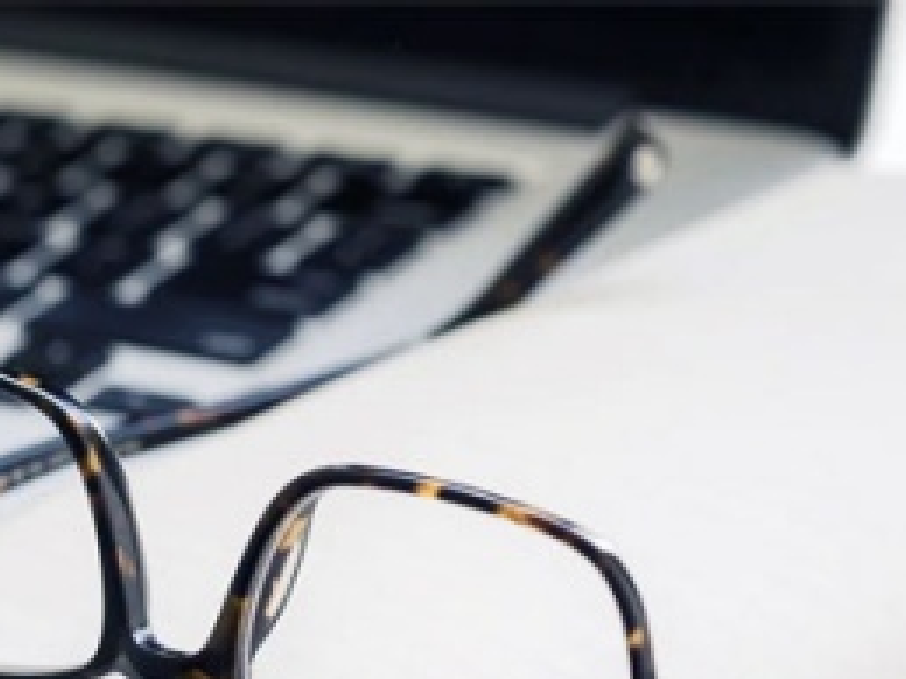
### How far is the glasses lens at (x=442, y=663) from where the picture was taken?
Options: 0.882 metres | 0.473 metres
0.473 metres

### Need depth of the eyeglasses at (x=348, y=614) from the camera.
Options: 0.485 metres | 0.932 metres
0.485 metres

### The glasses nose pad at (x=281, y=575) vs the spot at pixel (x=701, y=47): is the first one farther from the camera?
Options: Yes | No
No

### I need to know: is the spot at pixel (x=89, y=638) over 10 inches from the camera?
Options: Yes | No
Yes

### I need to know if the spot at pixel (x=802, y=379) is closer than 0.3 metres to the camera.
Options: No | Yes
No

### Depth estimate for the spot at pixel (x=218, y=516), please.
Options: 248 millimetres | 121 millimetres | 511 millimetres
511 millimetres

